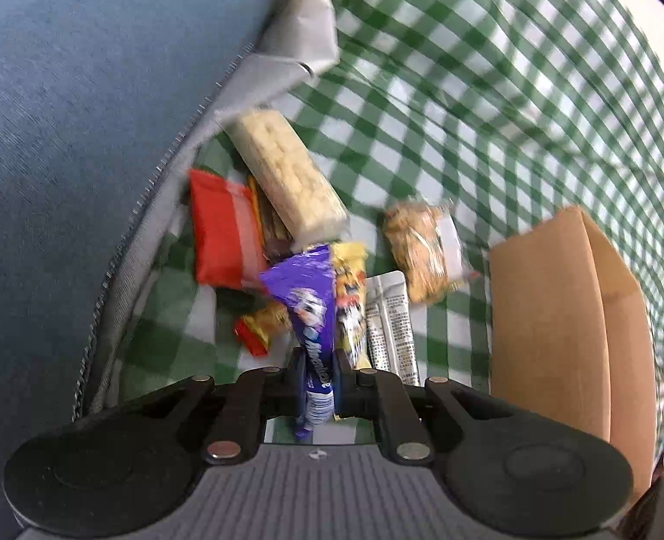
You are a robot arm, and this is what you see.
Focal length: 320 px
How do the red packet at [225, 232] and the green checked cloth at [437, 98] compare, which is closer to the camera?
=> the red packet
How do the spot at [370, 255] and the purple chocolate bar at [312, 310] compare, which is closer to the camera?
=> the purple chocolate bar at [312, 310]
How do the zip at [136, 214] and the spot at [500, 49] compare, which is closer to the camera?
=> the zip at [136, 214]
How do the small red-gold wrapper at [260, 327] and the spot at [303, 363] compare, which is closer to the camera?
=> the spot at [303, 363]
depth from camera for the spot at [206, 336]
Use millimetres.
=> ~168 millimetres
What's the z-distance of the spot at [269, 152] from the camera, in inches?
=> ~8.4 inches
